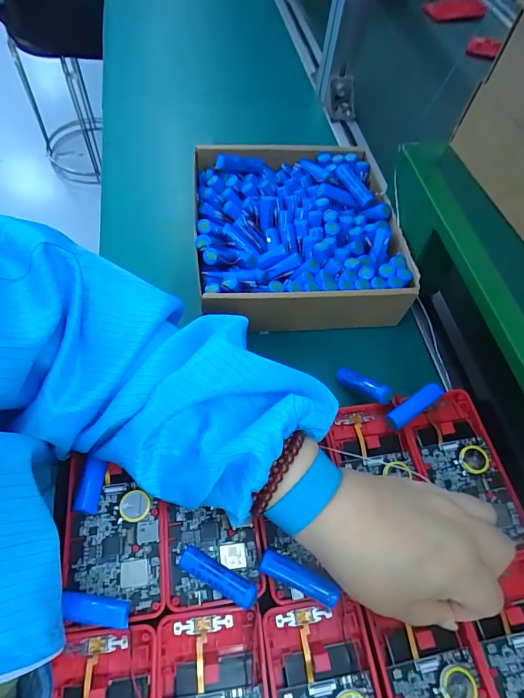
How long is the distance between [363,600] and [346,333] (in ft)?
0.745

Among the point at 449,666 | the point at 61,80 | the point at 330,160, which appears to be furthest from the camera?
the point at 61,80

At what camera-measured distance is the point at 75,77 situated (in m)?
1.280

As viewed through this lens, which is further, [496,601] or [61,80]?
[61,80]

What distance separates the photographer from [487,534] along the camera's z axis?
249 millimetres

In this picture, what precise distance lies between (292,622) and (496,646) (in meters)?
0.126

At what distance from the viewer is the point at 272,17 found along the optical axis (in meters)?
0.608

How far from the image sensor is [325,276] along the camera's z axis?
1.208 feet

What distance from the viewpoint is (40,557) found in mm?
193

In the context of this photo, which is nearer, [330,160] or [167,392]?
[167,392]

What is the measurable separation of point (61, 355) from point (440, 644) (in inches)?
11.29

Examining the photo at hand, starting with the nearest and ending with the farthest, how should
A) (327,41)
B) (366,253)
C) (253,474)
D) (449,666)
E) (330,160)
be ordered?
1. (253,474)
2. (449,666)
3. (366,253)
4. (330,160)
5. (327,41)

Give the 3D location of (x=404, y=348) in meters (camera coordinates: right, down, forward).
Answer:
(0.142, -0.001, 0.413)

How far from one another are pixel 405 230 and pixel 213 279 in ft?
0.603

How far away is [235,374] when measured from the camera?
0.764 ft

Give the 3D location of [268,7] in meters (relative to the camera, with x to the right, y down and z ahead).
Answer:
(0.009, -0.482, 0.586)

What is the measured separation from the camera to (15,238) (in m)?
0.239

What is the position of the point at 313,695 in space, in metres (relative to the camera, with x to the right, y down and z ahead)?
(0.030, 0.200, 0.239)

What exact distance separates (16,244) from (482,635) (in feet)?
1.206

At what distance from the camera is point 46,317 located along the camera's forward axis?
0.717 ft

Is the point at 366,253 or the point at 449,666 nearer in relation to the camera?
the point at 449,666

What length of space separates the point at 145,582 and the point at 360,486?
0.483 ft

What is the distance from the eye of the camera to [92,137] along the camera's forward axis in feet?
5.123
